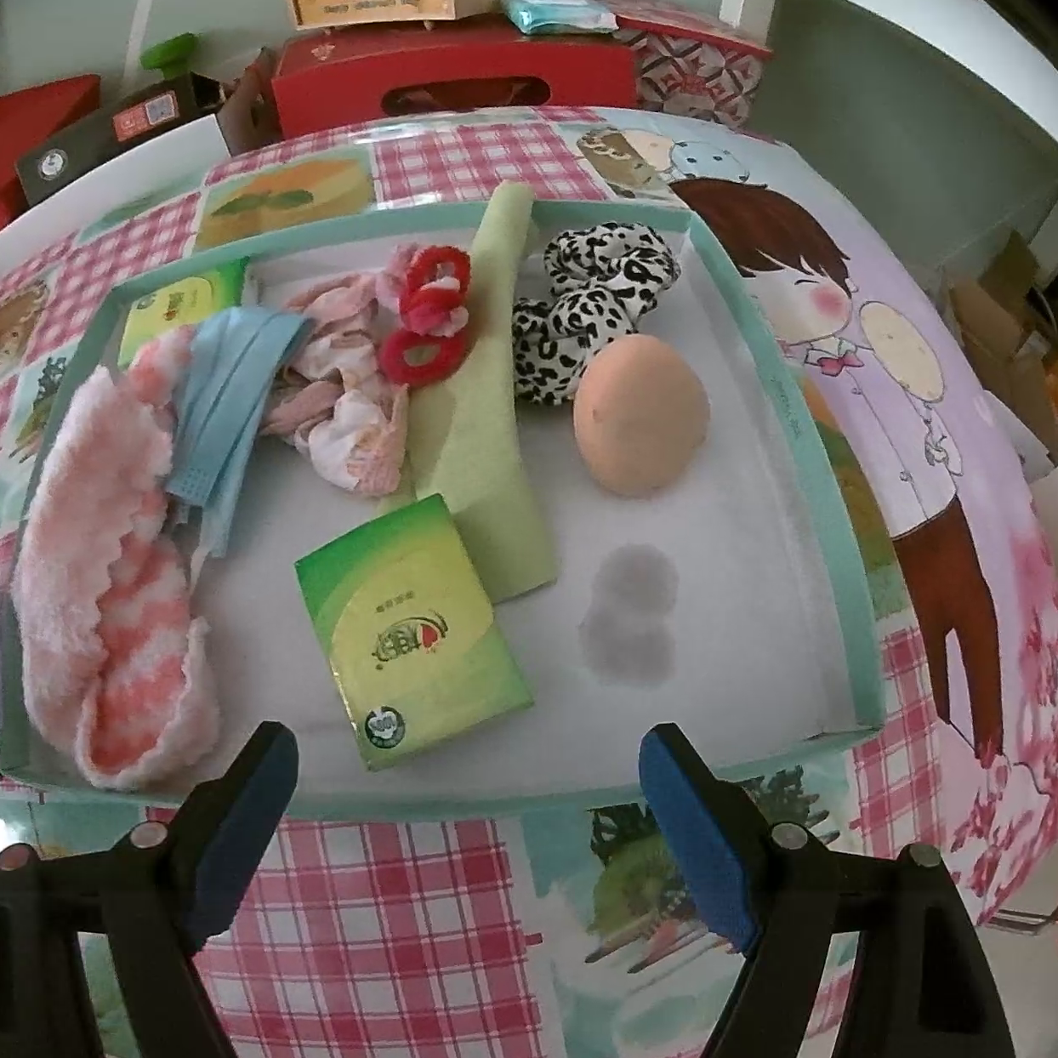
1. check: width of the green tissue pack at pixel (395,598) < 72 mm?
yes
2. please estimate depth for the green tissue pack at pixel (395,598)
Depth: 133 mm.
